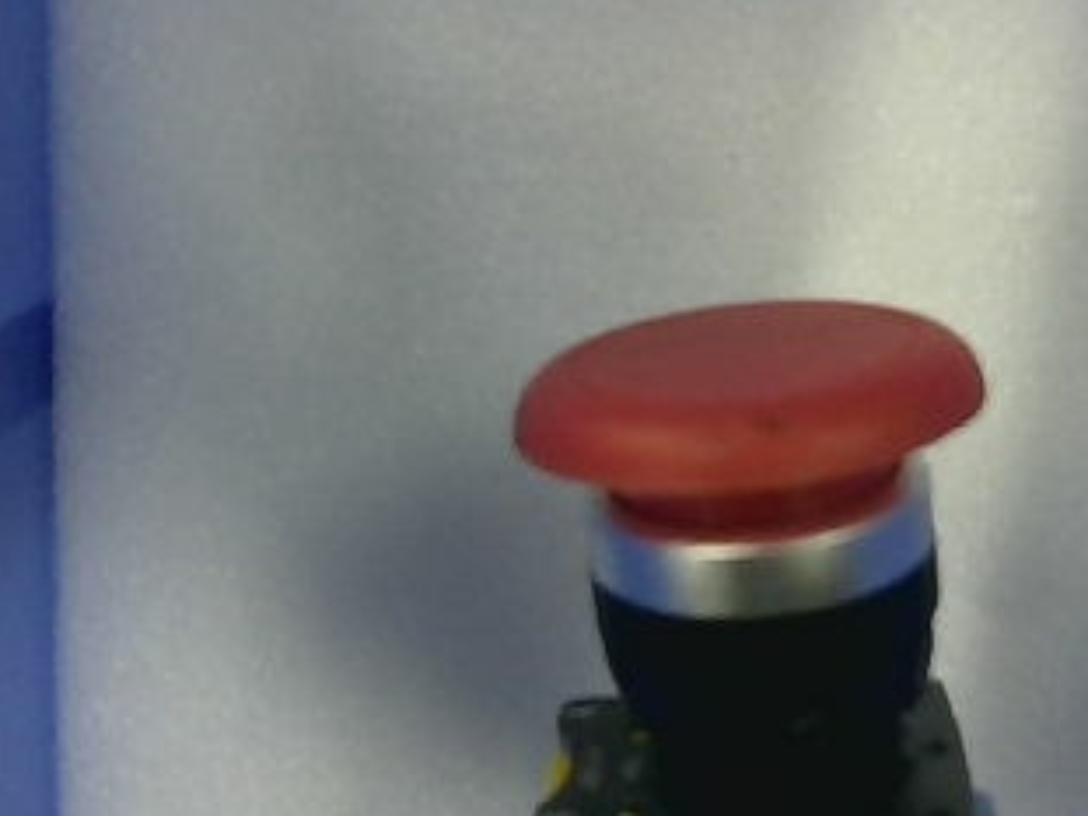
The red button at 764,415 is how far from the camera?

~130 millimeters

